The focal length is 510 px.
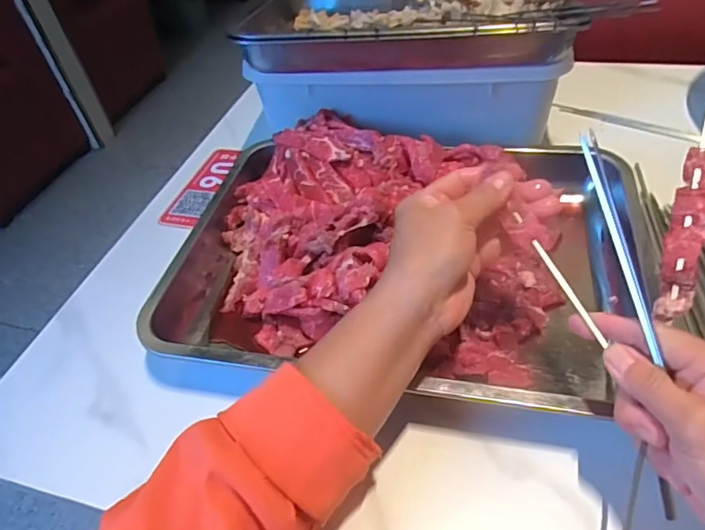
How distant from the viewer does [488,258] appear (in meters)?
0.356

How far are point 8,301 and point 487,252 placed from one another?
5.312 ft

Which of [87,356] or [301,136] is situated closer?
[87,356]

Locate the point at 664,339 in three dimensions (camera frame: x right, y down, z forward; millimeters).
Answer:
(169, 40, 275)

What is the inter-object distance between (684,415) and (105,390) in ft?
1.331

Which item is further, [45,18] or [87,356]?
[45,18]

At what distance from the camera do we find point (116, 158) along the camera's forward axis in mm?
1931

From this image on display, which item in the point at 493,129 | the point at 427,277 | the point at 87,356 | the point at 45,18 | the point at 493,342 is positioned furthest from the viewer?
the point at 45,18

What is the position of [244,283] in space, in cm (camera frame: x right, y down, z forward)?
(-9.9, 1.7, 46.7)

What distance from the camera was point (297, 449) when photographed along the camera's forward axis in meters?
0.274

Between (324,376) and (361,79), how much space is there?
0.354m

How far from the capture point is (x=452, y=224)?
0.310 metres

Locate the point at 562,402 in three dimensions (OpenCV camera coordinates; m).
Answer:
(0.131, 0.086, 0.319)

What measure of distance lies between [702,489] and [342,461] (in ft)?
0.584

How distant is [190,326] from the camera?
43.1 centimetres

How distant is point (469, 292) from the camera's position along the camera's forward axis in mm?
330

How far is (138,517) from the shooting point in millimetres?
264

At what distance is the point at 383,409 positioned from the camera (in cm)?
30.7

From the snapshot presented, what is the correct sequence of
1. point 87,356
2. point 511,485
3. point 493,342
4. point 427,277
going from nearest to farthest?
point 427,277, point 511,485, point 493,342, point 87,356

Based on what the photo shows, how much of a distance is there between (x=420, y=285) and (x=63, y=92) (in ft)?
6.534

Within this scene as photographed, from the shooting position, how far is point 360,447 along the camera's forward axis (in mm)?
293

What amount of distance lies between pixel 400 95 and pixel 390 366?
33.5 centimetres

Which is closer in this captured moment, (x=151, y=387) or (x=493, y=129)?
(x=151, y=387)
